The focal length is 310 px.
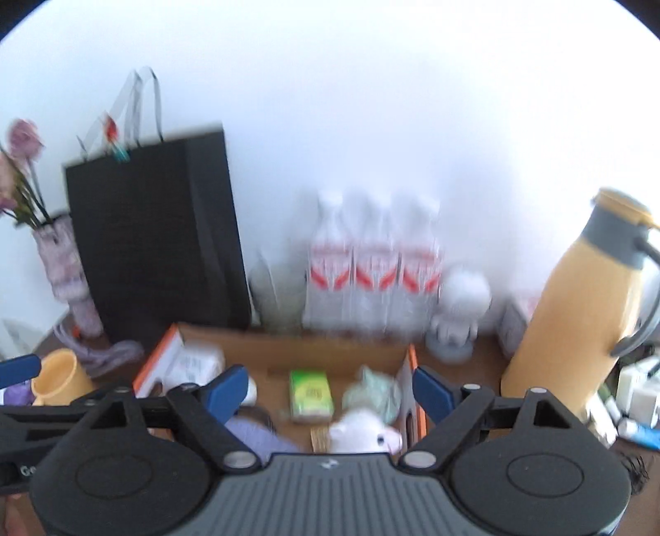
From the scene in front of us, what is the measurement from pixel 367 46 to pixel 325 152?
0.532 ft

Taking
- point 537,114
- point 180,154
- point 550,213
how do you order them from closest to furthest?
point 180,154 → point 537,114 → point 550,213

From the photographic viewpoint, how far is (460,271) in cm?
42.9

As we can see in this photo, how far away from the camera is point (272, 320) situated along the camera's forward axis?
456 millimetres

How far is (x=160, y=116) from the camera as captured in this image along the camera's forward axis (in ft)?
1.141

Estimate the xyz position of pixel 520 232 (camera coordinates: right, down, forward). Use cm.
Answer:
(29.8, -10.3, 41.2)

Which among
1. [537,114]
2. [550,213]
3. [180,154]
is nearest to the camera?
[180,154]

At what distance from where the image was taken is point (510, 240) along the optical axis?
16.56 inches

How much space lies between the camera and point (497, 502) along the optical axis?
0.040 m

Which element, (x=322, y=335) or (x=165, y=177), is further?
(x=322, y=335)

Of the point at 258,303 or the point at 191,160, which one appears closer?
the point at 191,160

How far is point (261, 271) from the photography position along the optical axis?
0.471 m

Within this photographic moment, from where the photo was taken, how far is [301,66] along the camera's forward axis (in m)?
0.315

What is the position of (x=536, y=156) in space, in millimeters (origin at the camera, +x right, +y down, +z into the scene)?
(301, -209, 343)

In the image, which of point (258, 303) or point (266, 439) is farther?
point (258, 303)

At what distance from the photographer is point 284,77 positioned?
32.4cm

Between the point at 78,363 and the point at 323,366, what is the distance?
0.365 meters

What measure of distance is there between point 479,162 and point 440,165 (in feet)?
0.197

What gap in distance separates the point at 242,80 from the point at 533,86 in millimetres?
411

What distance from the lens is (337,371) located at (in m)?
0.412

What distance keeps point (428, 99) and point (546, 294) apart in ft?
0.942

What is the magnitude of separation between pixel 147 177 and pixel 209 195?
0.283ft

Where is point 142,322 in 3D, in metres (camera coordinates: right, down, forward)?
(-0.299, 0.040, 0.421)
